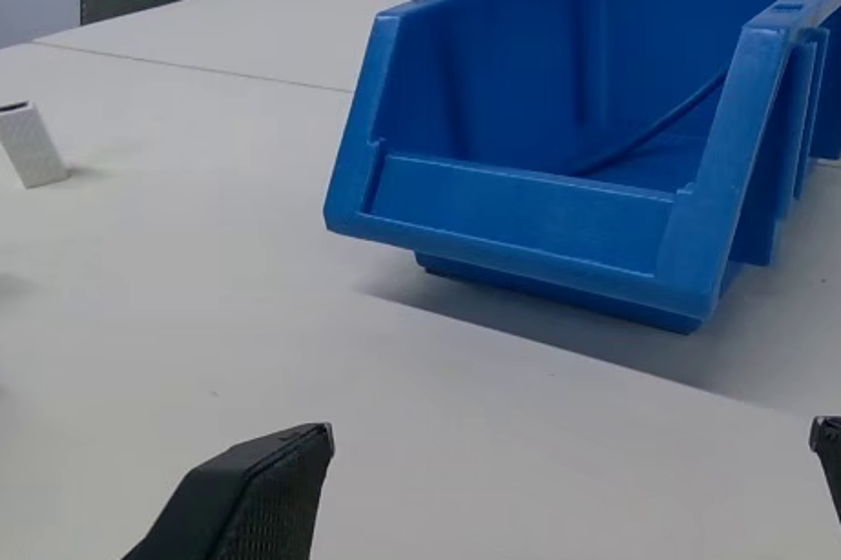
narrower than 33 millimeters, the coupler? Yes.
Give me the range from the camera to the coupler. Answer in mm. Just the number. 331
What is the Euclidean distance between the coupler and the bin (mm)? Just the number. 276
